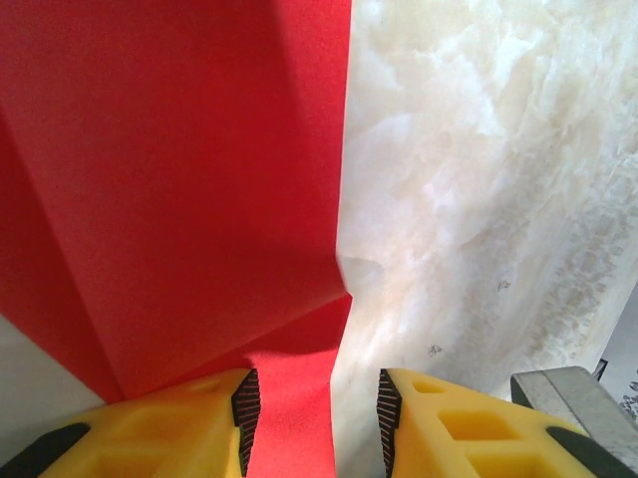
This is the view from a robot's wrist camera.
Q1. Estimate the distance between the camera and point (416,341). Write numbers in words.
A1. fourteen centimetres

Q2. Estimate the distance between the camera and point (39,297). Write numbers in words.
A2. six centimetres

Q3. Estimate the distance between the camera and point (595,201). Write numbers in words.
A3. twenty-four centimetres

Q4. Estimate the distance between the camera and point (398,433). Write numbers in words.
A4. eight centimetres

Q5. Estimate the distance between the camera and point (273,28). Write numbers in words.
A5. seven centimetres

Q6. Estimate the distance between the camera and point (608,358). Write numbers in words.
A6. fifty-seven centimetres

Q7. Guess how far point (524,149) is from the lens. Write numbers in words.
A7. fifteen centimetres

Q8. What is the distance between point (608,358) and point (273,28), measured point to point? Write numbers in words.
A8. seventy centimetres

